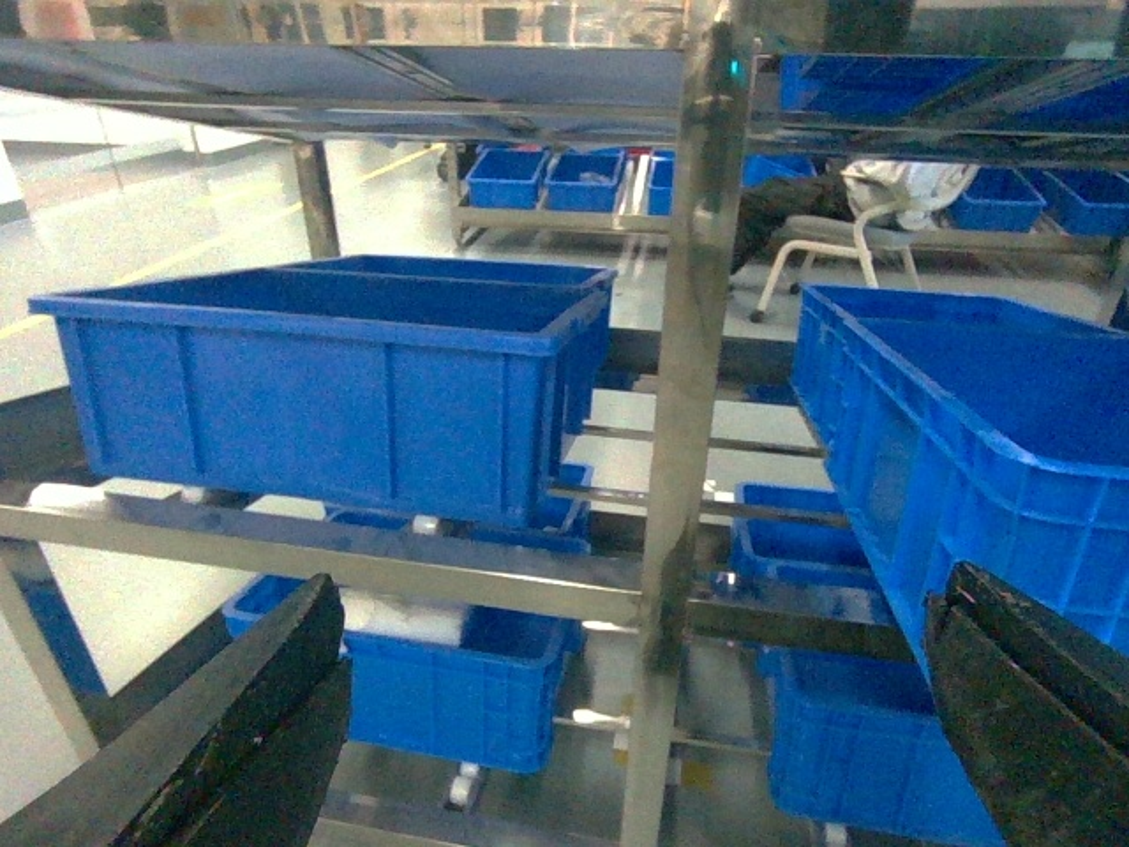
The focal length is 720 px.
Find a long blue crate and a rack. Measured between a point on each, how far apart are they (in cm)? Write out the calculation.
Long blue crate: pixel (355, 389), depth ~ 59.4 cm
Rack: pixel (683, 89), depth ~ 38.1 cm
Gap in the image plane ~ 28.3 cm
Depth gap = 59.4 - 38.1 = 21.3 cm
Straight-line distance = sqrt(gap in the image plane**2 + depth gap**2) = sqrt(28.3**2 + 21.3**2) = 35.4 cm
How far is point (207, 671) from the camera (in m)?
0.078
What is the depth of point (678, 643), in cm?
57.2
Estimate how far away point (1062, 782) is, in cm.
7.5
